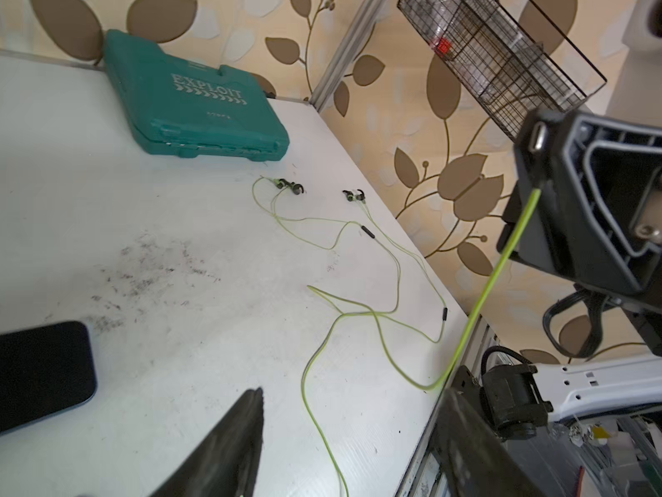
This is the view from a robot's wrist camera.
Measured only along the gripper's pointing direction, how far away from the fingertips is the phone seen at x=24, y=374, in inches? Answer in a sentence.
Measured along the approach axis, the fingertips are short of the phone seen at x=24, y=374 by 3.6 in.

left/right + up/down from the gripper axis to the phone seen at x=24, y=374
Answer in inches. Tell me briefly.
Shift 10.3 in left and 3.9 in down.

